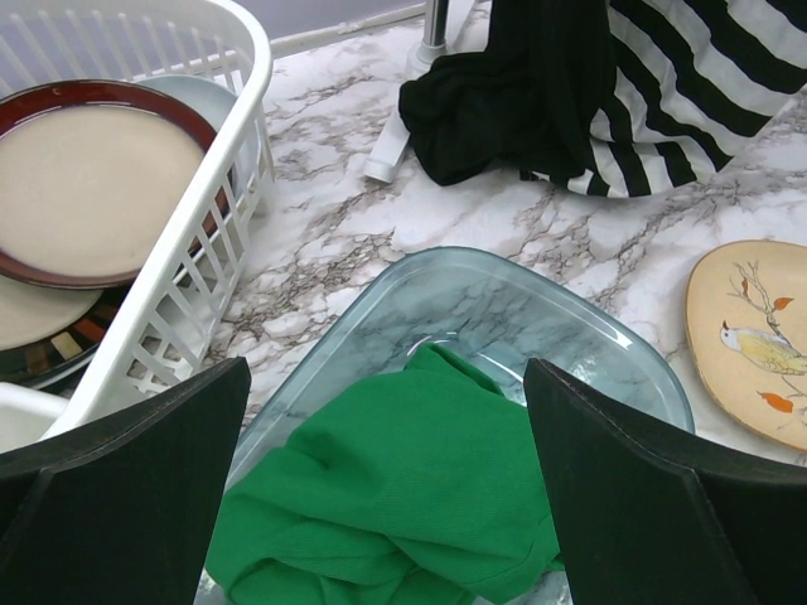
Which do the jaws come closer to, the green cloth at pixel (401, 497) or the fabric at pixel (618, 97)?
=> The green cloth.
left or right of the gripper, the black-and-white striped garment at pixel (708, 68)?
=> Right.
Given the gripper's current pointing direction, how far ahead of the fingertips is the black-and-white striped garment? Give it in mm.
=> 307 mm.
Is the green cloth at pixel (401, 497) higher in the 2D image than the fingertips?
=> No.
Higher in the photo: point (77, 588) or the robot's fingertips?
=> The robot's fingertips.
